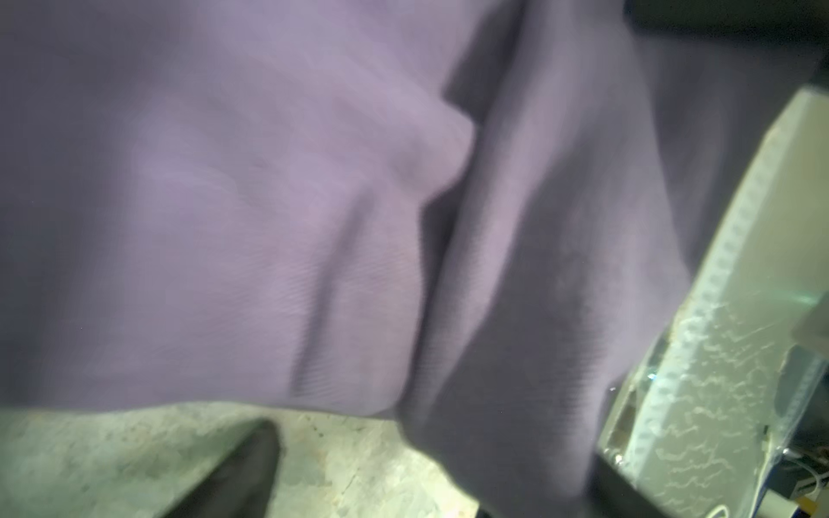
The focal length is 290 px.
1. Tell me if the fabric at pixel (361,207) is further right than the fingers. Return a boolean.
False
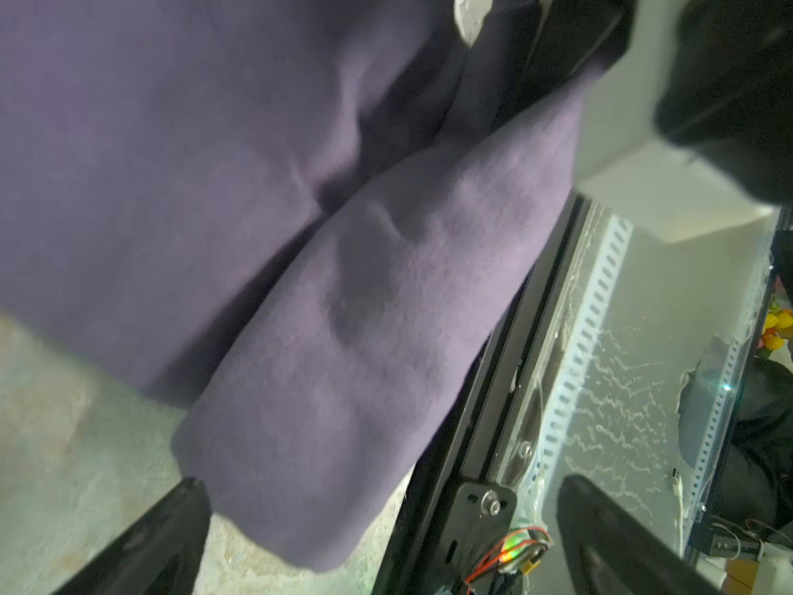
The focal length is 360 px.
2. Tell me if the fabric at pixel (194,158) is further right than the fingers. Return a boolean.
False
